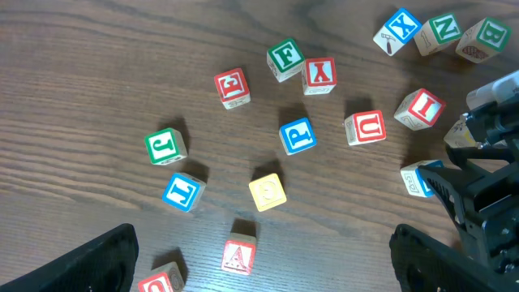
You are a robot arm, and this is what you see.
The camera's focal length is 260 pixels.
> Quick one: gripper-relative move to the red-lettered cube seen at (229, 80), all three components? (Unit: mm) No need to be exact. Use signs: + is right and down and forward.
-32, -13, 203
> Would the gripper have to move left or right to meet the green-lettered cube seen at (165, 141)?
left
> How close are the fingertips to the yellow cube seen at (265, 186), distance-wise? (Unit: mm) No need to be exact.
167
> How much more must the gripper move forward for its fingers to be level with the green-lettered cube seen at (165, 141)? (Unit: mm) No need to be exact.
170
